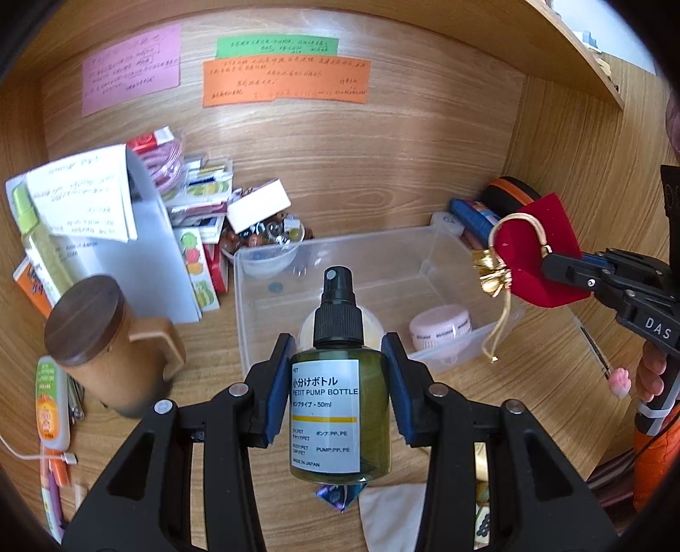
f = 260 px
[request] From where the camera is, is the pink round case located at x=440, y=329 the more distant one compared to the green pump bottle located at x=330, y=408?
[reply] yes
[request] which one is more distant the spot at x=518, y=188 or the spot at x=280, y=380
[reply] the spot at x=518, y=188
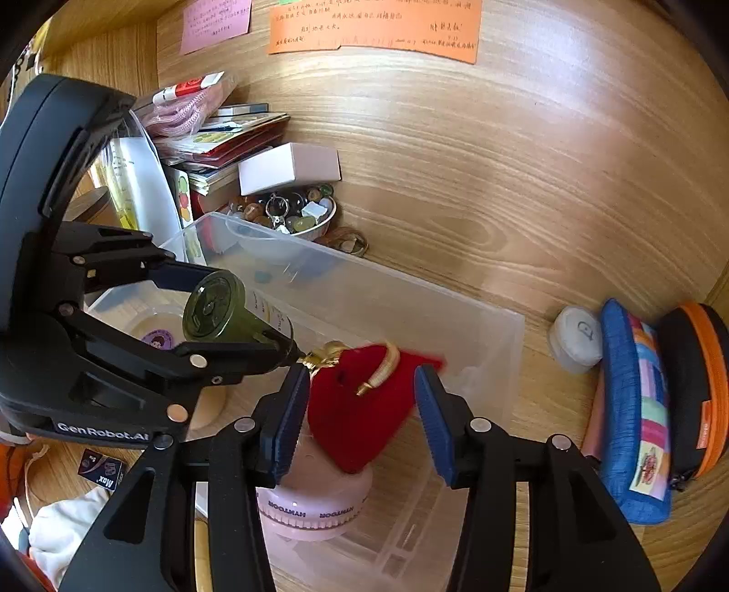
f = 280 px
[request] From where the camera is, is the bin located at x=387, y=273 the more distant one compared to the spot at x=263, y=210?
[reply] no
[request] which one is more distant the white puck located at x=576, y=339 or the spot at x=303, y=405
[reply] the white puck located at x=576, y=339
